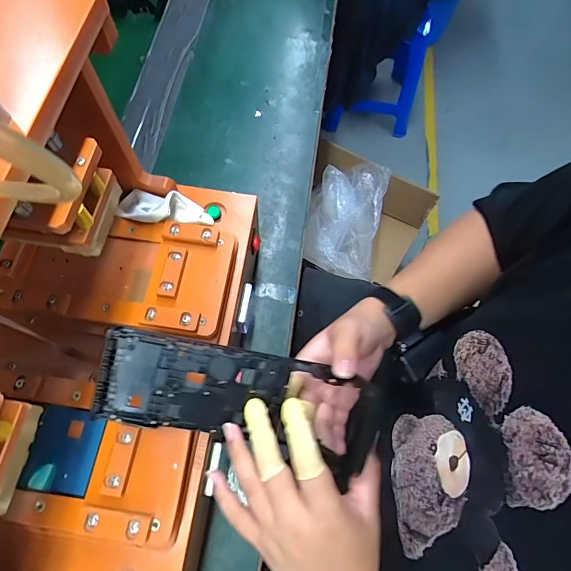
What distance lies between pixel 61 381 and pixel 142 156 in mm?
430

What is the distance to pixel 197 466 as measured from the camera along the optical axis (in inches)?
14.85

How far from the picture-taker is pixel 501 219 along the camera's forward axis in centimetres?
41.5

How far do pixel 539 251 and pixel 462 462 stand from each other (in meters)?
0.194

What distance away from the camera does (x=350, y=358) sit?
32.2cm

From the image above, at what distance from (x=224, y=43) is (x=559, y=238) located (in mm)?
720

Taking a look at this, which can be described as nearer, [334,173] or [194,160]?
[194,160]

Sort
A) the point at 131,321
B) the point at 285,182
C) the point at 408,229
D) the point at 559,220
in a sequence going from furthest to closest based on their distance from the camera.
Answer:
1. the point at 408,229
2. the point at 285,182
3. the point at 131,321
4. the point at 559,220

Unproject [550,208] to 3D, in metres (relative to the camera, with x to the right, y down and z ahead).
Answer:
(0.224, -0.065, 0.324)

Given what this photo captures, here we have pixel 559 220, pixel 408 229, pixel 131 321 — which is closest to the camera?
pixel 559 220

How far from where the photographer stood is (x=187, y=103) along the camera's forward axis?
2.298 ft

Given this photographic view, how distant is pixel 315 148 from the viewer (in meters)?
0.684

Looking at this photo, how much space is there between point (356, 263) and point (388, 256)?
8.18 inches

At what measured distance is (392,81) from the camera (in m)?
1.654

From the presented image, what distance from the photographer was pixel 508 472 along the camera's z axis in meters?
0.291

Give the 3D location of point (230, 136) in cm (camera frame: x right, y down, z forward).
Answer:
(-9.8, -26.6, 68.4)

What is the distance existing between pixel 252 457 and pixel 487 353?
210 mm

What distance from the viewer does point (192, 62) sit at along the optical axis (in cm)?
73.7

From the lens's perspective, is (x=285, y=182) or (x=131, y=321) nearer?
(x=131, y=321)

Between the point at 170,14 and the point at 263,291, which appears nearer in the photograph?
the point at 263,291

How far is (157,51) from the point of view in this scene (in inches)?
29.40

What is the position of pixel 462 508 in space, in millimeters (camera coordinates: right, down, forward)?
(150, 189, 326)

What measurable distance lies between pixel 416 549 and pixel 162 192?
1.500 feet
